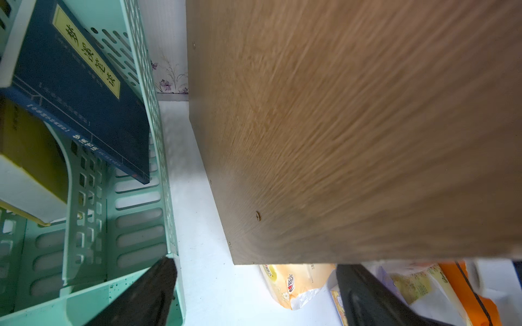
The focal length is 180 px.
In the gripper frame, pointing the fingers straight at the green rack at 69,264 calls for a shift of 17 centimeters to the left and 6 centimeters down.
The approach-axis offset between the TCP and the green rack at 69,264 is 4 centimeters.
